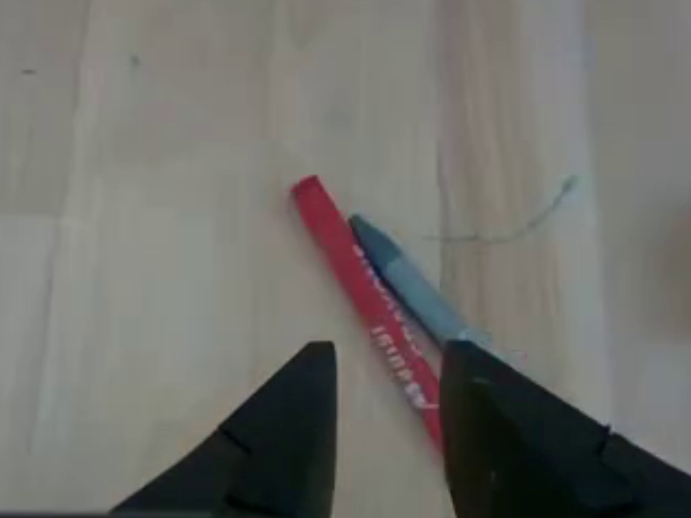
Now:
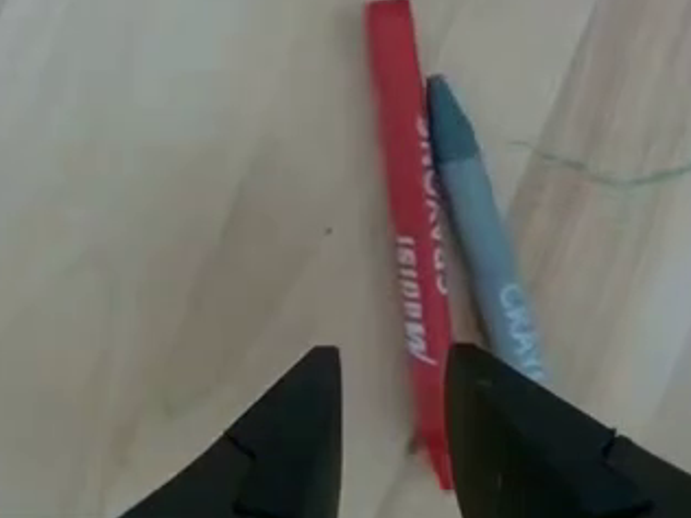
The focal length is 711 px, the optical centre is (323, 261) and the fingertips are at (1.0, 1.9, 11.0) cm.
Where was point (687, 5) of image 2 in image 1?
[496, 112]
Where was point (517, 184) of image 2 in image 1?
[439, 265]
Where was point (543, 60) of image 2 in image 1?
[419, 179]
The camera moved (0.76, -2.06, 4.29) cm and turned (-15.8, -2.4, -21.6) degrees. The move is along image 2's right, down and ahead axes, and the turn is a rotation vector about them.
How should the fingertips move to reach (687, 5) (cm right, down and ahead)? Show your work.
Same point in image 1: (496, 112)
Lens distortion: small
Without the rotation = (496, 112) rotated by (15.8, 2.4, 21.6) degrees = (631, -18)
Shift in x = 631 - 687 = -56 px
Pixels from centre = 631 - 323 = 308 px
Depth = (focal length · move right - pixels from centre · move ahead) / shift = (711 · 0.76 - 308 · 4.29) / (-56) = (540.36 - 1321.32) / (-56) = -780.96 / (-56) = 13.9 cm
Right of the camera = (x - centre x) · depth / focal length = (687 - 323) · 13.9 / 711 = 7.1 cm
Down from the camera = (y - centre y) · depth / focal length = (5 - 261) · 13.9 / 711 = -5.0 cm
Offset = (right, down, depth) - fingertips = (7.1, -5.0, 13.9) - (1.0, 1.9, 11.0) = (6.1, -6.9, 2.9) cm
Would the fingertips close on that exact spot? no
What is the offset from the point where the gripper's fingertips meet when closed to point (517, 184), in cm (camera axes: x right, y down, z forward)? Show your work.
Same point in image 1: (439, 265)
Lens distortion: small
Without the rotation = (439, 265) rotated by (15.8, 2.4, 21.6) degrees = (501, 119)
Shift in y = 119 - 184 = -65 px
Pixels from centre = 119 - 261 = -142 px
Depth = (focal length · move down - pixels from centre · move ahead) / shift = (711 · (-2.06) - (-142) · 4.29) / (-65) = (-1464.66 - (-609.18)) / (-65) = -855.48 / (-65) = 13.2 cm
Right of the camera = (x - centre x) · depth / focal length = (517 - 323) · 13.2 / 711 = 3.6 cm
Down from the camera = (y - centre y) · depth / focal length = (184 - 261) · 13.2 / 711 = -1.4 cm
Offset = (right, down, depth) - fingertips = (3.6, -1.4, 13.2) - (1.0, 1.9, 11.0) = (2.6, -3.3, 2.2) cm
Would the fingertips close on that exact spot? no
